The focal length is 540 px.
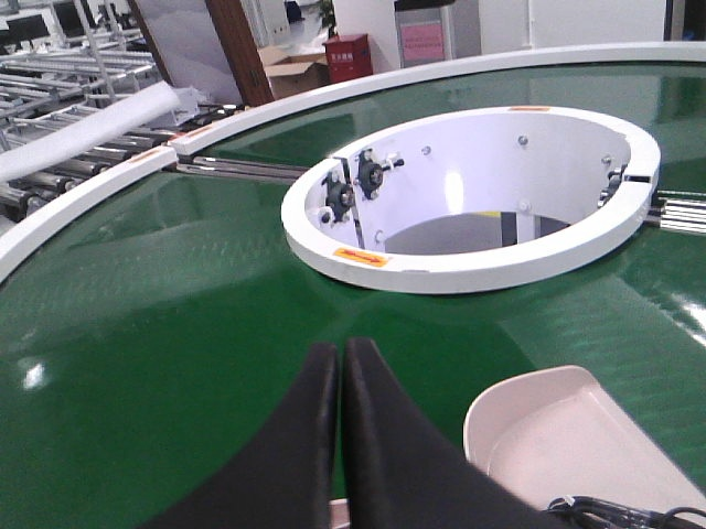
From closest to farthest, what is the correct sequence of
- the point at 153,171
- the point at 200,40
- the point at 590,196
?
the point at 590,196 → the point at 153,171 → the point at 200,40

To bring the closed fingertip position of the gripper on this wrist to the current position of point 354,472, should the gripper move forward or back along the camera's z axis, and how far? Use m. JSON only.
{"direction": "back", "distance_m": 0.028}

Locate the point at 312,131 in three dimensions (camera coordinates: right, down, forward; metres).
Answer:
(-0.064, -0.280, 1.398)

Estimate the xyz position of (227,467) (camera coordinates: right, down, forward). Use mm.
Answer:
(-14, 29, 70)

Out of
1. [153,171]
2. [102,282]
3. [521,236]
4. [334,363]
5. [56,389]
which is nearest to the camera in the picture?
[334,363]

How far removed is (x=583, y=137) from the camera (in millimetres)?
987

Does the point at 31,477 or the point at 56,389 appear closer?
the point at 31,477

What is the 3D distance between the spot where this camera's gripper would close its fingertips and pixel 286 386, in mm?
478

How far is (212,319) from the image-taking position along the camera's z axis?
71.7cm

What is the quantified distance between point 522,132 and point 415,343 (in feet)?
2.180

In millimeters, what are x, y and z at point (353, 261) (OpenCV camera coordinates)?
(20, 27, 700)

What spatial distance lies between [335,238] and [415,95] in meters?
0.664

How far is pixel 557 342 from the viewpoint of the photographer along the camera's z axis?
1.826 ft

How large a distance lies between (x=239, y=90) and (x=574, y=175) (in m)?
1.300

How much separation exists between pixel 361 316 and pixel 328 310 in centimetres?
4.9

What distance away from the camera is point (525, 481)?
0.431 meters

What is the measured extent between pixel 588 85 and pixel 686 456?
1.068 m

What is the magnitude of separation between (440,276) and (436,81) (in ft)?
3.603

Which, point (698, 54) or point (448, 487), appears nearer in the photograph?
point (448, 487)

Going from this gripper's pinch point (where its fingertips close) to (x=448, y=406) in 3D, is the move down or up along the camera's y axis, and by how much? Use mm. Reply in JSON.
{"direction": "down", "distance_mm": 126}

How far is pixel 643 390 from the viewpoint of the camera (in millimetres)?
484

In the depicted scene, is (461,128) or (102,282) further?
(461,128)

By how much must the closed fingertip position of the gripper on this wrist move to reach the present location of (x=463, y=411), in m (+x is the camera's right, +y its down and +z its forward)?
(0.116, 0.128, 0.384)

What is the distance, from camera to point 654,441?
1.442 ft

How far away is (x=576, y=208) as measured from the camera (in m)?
1.055

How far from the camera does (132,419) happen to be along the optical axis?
57.8cm

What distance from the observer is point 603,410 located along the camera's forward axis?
46.9 centimetres
